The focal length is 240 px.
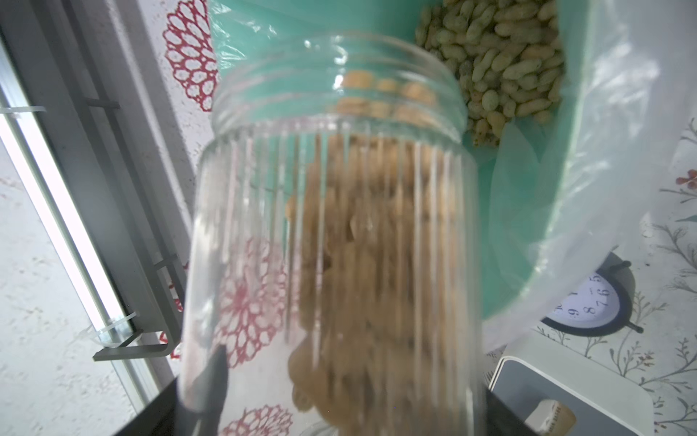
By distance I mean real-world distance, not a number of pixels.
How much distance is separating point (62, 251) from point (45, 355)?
0.391 ft

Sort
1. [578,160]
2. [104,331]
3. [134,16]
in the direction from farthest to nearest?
1. [134,16]
2. [104,331]
3. [578,160]

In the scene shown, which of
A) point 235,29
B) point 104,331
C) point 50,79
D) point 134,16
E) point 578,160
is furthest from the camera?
point 134,16

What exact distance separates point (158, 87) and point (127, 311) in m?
0.275

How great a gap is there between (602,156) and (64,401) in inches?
19.77

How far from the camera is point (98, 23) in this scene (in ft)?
0.991

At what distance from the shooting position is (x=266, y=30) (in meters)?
0.184

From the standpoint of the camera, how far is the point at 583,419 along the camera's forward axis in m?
0.272

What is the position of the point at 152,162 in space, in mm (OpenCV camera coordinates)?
(-243, -68, 332)

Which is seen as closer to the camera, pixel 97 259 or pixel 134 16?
pixel 97 259

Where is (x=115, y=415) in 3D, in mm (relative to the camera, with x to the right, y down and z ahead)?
(-279, 244, 315)

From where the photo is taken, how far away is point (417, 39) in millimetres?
243

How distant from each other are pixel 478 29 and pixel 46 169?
45.3 cm

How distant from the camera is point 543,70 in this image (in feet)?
0.640

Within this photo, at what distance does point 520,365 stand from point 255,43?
431 millimetres

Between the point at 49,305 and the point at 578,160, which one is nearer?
the point at 578,160

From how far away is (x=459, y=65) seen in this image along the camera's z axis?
0.778 feet

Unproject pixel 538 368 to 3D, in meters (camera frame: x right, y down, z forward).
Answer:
(0.241, 0.166, 0.283)

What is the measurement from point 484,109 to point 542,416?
358 millimetres

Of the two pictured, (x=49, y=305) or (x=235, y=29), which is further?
(x=49, y=305)

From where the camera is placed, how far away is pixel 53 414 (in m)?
0.285

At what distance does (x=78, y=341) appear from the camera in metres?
0.292

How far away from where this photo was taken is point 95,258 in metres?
0.274
